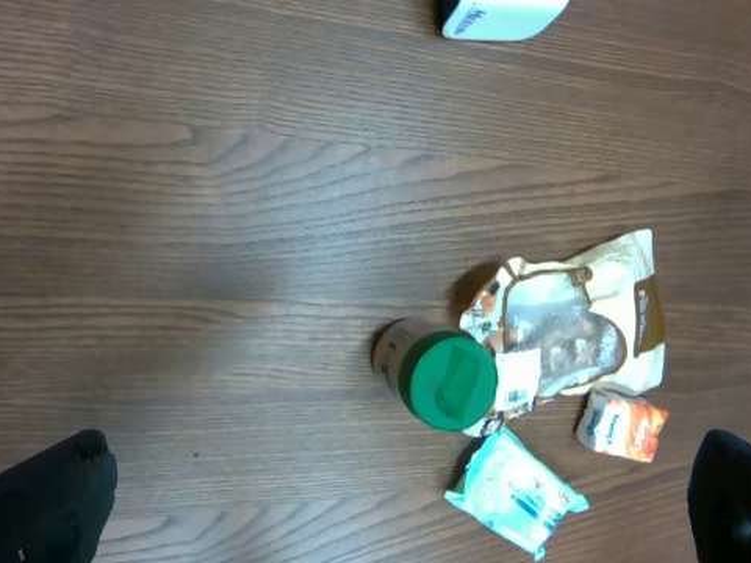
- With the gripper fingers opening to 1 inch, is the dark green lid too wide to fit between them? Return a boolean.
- True
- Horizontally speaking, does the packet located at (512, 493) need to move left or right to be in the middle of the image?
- Left.
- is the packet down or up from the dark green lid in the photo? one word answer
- Down.
